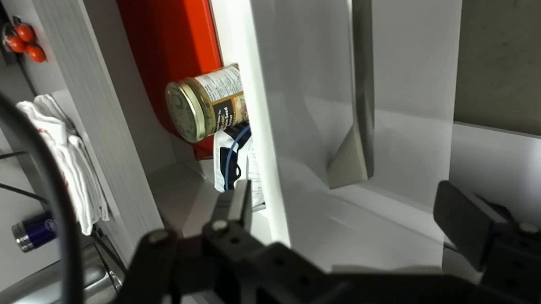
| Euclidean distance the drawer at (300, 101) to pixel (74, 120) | 35.3 cm |
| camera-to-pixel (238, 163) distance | 40.0 cm |
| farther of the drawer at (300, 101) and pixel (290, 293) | the drawer at (300, 101) |
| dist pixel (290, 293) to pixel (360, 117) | 10.3 cm |
